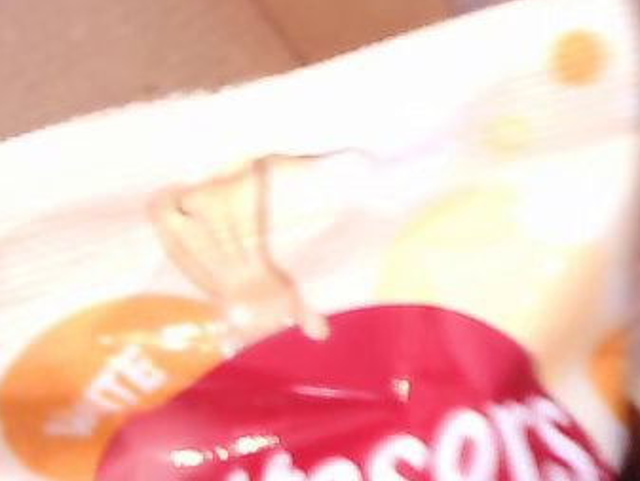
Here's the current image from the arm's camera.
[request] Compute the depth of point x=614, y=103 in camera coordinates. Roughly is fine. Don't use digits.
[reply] one hundred twenty-eight millimetres
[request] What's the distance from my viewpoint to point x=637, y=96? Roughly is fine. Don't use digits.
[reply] one hundred twenty-eight millimetres
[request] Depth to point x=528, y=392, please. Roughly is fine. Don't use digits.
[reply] one hundred twenty-seven millimetres
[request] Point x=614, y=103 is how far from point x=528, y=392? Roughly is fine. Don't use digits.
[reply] forty-five millimetres
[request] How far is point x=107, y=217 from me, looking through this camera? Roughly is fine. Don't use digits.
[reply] one hundred forty-one millimetres
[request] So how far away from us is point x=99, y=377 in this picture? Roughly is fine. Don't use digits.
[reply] one hundred forty-three millimetres
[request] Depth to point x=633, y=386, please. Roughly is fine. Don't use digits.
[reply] one hundred thirty-seven millimetres
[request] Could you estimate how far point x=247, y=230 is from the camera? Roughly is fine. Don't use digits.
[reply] one hundred forty-five millimetres
